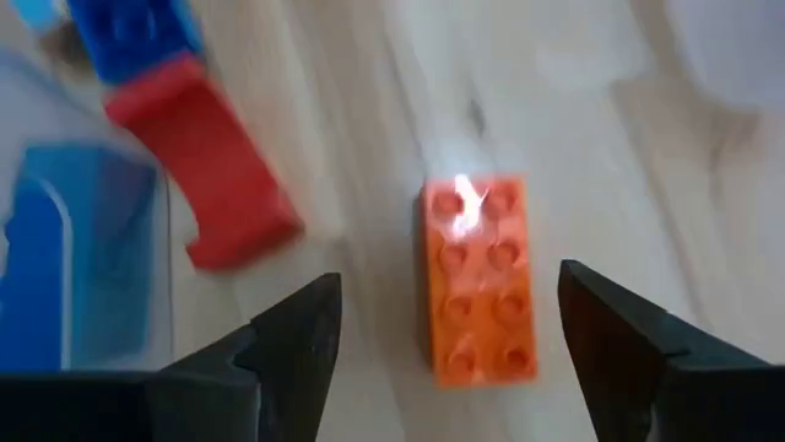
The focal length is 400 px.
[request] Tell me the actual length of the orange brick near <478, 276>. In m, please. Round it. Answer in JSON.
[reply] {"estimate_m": 0.06}
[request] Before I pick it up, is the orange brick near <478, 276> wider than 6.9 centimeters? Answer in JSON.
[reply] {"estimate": false}
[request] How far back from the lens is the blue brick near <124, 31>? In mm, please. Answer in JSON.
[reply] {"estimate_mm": 129}
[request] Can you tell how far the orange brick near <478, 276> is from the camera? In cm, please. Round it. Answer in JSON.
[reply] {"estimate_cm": 12}
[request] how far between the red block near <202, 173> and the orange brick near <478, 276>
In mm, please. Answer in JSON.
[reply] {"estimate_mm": 93}
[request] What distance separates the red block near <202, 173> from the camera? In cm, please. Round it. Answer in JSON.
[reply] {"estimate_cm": 13}
